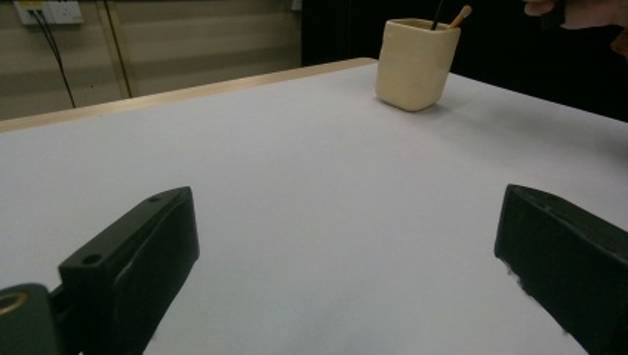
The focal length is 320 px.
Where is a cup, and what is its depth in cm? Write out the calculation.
Location: (416, 52)
Edge pixels: (380, 58), (447, 71)
Span in the image = sqrt((447 - 380)^2 + (71 - 58)^2) = 68 px
Actual span ≈ 9.3 cm
Distance = focal length * actual span / span in the image = 320 * 9.3 / 68 = 43.8 cm
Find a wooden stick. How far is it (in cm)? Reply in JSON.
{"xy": [458, 19], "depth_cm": 42.9}
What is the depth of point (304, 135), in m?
0.380
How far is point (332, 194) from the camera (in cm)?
29.0
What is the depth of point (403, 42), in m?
0.418
